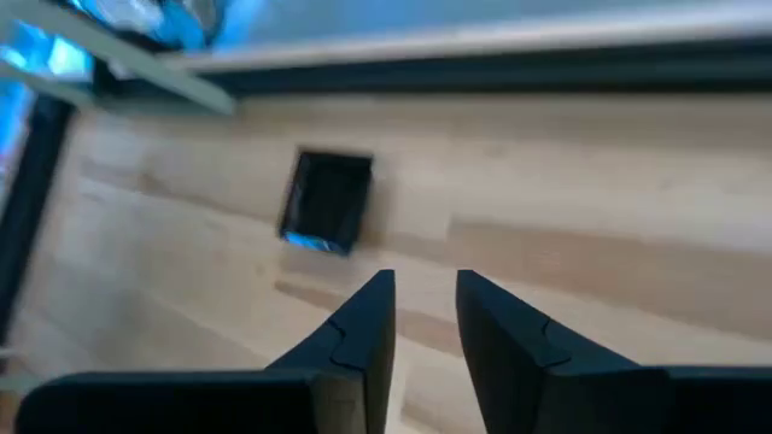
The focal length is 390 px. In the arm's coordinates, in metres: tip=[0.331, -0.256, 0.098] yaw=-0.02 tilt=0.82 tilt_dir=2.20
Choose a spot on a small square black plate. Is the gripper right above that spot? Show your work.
Small square black plate: pixel (320, 223)
Where the gripper would land: (525, 300)
Gap right in the picture ≈ -0.120 m
Gap up in the picture ≈ 0.051 m
Picture right, in the arm's axes = (cos(yaw), sin(yaw)) = (cos(-0.02), sin(-0.02)) = (1.000, -0.020)
Picture up, in the arm's axes = (-sin(yaw), cos(yaw)) = (0.020, 1.000)
Move = gap right · picture right + gap up · picture up = -0.120 · (1.000, -0.020) + 0.051 · (0.020, 1.000) = (-0.119, 0.053) m
Target = tip + move = (0.331, -0.256) + (-0.119, 0.053) = (0.212, -0.203) m
Distance to move = √((-0.119)² + 0.053²) = 0.130 m
Lined up (within 0.02 m)? 0.130 ≥ 0.02, so no
